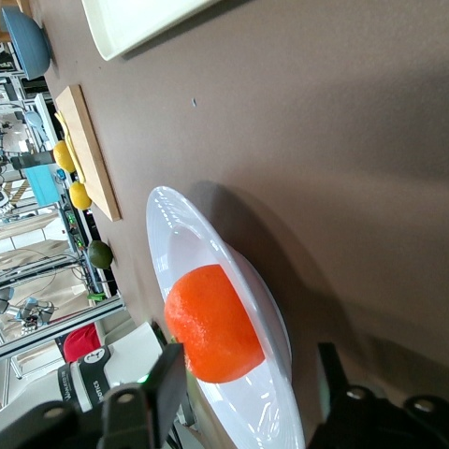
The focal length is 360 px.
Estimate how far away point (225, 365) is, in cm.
20.3
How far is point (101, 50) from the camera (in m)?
0.335
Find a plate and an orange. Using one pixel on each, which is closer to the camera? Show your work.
Plate: at (254, 406), depth: about 27.7 cm
Orange: at (207, 317), depth: about 20.2 cm
Comparison: 20.2 < 27.7
Answer: orange
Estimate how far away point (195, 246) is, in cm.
27.2
